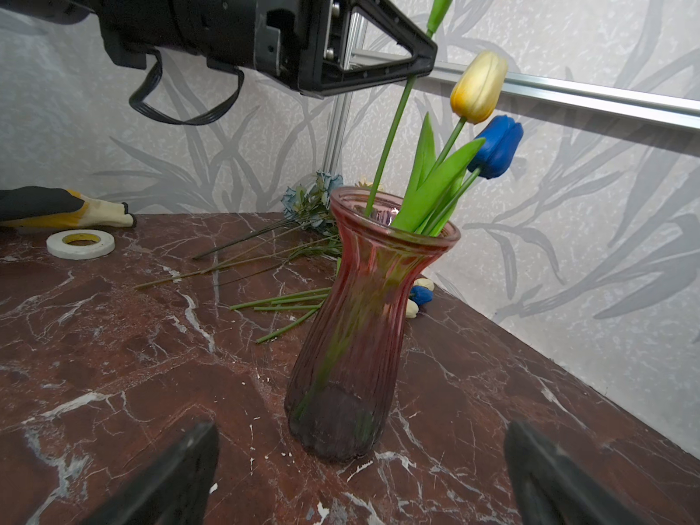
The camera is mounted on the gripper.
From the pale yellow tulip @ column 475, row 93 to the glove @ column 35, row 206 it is 58 cm.
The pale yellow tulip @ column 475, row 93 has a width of 3 cm.
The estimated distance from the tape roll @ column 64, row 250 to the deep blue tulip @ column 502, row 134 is 55 cm.
